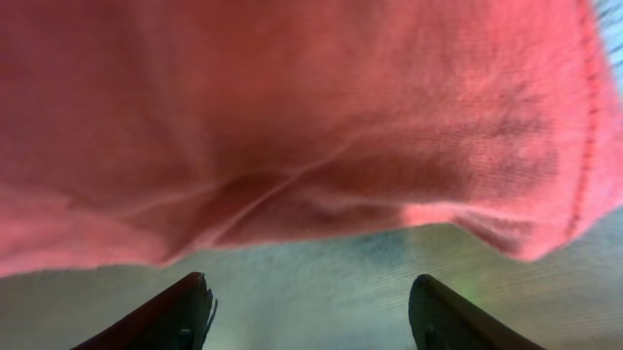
the fabric @ (238, 122) alignment move from the gripper axis (inches; count right and up as positive): [-0.6, 2.0]
